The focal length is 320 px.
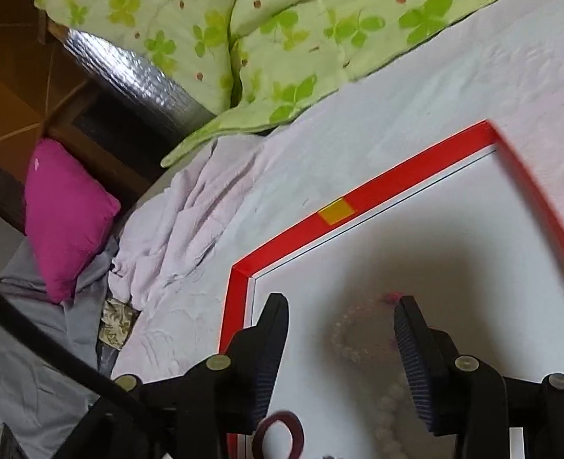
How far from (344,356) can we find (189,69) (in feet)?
2.371

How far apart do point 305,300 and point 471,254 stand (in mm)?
133

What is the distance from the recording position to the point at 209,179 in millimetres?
504

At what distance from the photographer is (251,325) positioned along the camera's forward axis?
0.290 metres

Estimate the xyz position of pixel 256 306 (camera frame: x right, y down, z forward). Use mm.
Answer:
(-25, 73, 298)

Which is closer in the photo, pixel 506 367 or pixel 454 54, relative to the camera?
pixel 506 367

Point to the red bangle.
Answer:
(278, 440)

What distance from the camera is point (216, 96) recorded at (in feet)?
2.358

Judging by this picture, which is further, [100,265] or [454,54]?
[100,265]

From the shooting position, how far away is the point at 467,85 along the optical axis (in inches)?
9.73

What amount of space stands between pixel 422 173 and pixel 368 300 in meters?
0.099

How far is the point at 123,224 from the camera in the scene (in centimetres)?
74.1

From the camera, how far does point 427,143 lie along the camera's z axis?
25.0cm

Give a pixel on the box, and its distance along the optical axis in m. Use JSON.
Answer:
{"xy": [357, 194], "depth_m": 0.237}

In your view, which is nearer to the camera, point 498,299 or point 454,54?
point 498,299

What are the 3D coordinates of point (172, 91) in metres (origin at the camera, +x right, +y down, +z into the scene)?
(-0.335, -0.395, 0.843)

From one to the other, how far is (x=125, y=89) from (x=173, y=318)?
0.750 m

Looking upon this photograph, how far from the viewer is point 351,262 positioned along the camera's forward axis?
0.775ft

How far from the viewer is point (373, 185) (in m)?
0.229

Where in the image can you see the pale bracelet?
(357,332)
